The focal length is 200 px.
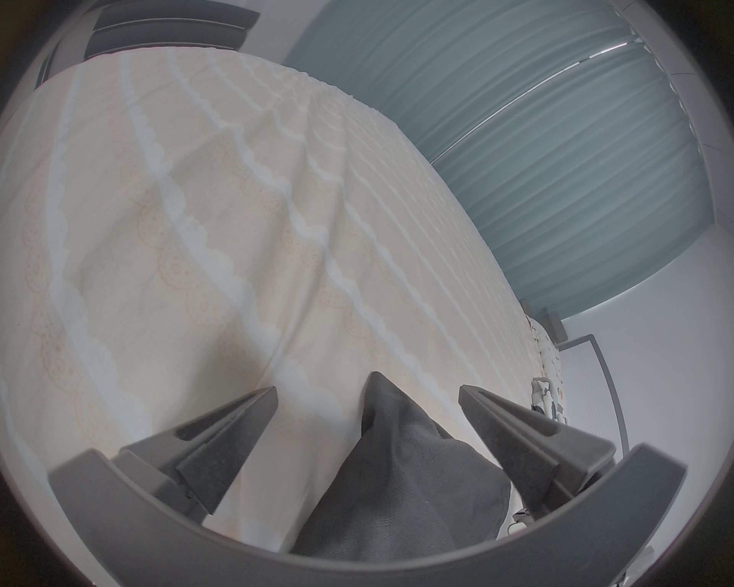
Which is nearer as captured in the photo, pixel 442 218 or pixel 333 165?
pixel 333 165

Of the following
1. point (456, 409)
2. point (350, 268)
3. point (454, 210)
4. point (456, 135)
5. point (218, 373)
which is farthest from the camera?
point (456, 135)

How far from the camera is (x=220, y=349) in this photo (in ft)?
0.252

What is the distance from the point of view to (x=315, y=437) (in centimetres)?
8.9

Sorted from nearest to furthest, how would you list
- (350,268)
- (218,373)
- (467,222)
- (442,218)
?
(218,373) < (350,268) < (442,218) < (467,222)

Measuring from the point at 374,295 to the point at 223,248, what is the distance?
11.8cm

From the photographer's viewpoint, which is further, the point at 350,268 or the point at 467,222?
the point at 467,222

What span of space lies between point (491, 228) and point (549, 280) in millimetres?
671

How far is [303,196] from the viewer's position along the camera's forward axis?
0.504 ft

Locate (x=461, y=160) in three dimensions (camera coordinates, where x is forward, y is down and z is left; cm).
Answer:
(108.9, -89.0, -63.5)

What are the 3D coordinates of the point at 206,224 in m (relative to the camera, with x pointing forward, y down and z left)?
(0.091, -0.040, 0.092)

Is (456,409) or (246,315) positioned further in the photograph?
(456,409)

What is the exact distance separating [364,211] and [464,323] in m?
0.218

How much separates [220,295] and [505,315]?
28.81 inches

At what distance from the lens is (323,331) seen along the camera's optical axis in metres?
0.121

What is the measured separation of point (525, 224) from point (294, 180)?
5.165 ft

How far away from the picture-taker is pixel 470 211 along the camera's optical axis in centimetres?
125.0

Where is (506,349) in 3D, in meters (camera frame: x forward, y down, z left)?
(0.434, 0.142, -0.360)

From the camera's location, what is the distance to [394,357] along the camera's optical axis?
0.516ft

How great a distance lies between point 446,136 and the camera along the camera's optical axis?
1.036m

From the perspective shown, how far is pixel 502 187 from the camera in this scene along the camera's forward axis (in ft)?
3.504

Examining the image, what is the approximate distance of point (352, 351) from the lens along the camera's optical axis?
0.431 feet

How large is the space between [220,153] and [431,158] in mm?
1443
